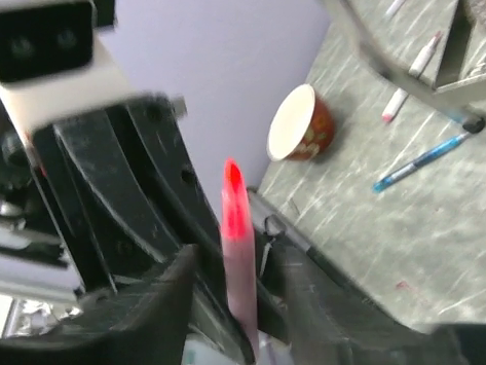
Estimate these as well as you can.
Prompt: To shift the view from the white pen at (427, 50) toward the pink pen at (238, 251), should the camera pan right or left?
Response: left

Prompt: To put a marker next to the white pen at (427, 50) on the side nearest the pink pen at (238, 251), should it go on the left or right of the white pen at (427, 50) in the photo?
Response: left

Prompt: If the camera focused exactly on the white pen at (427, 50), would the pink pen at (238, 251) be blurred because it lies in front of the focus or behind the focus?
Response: in front of the focus

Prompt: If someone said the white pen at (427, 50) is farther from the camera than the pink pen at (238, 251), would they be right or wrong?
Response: right

